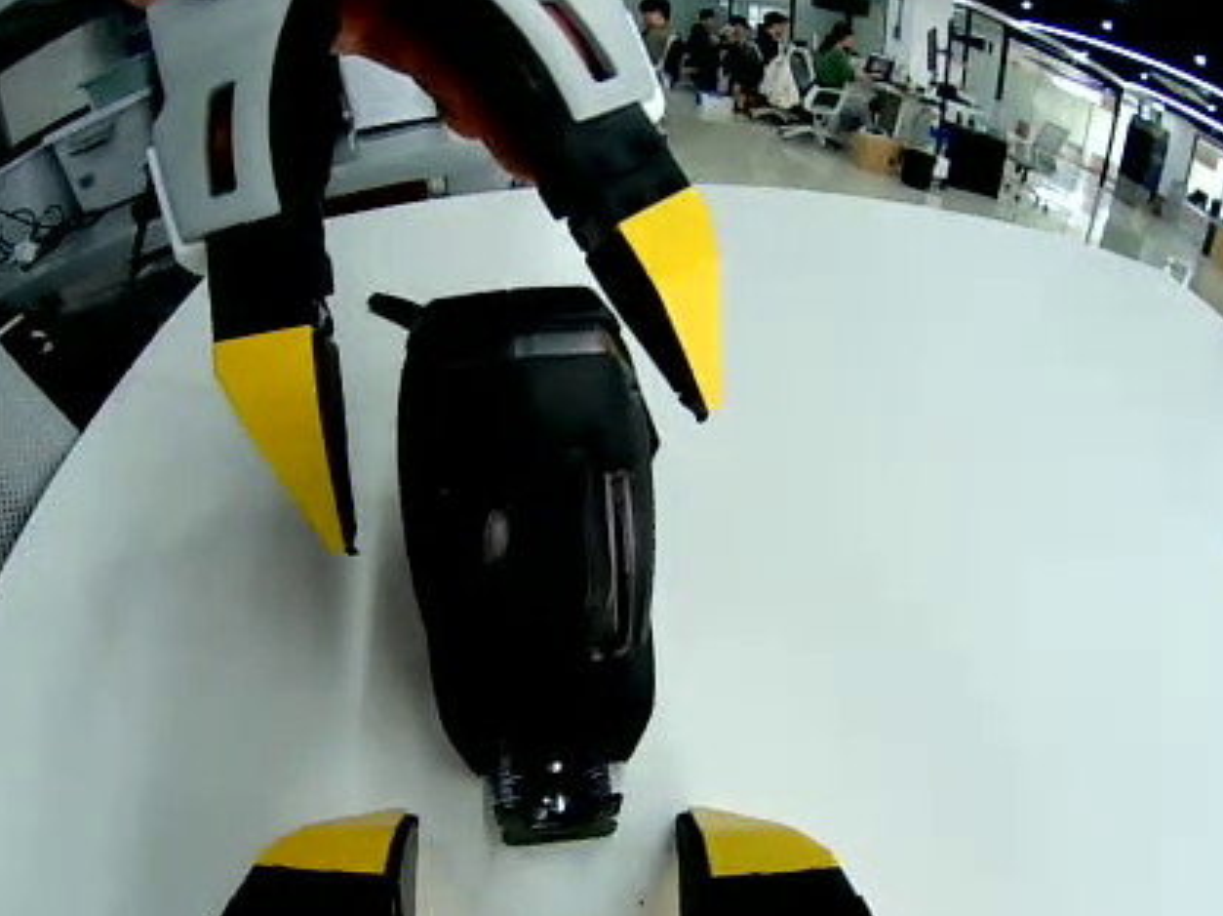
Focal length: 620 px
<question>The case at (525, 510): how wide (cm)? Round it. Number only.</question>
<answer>4</answer>
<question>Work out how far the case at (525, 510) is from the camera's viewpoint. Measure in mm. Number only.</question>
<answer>101</answer>
